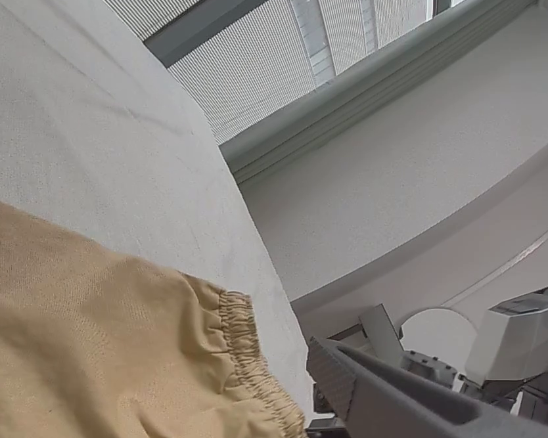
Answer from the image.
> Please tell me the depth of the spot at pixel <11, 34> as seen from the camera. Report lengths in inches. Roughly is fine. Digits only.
10
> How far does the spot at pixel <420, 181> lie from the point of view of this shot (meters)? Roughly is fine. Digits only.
2.00
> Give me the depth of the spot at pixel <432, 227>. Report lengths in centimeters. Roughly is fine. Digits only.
199
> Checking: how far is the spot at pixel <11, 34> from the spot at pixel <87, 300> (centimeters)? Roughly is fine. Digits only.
32
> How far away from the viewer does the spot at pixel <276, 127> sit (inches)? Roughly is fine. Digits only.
71
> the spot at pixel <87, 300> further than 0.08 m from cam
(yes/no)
Yes
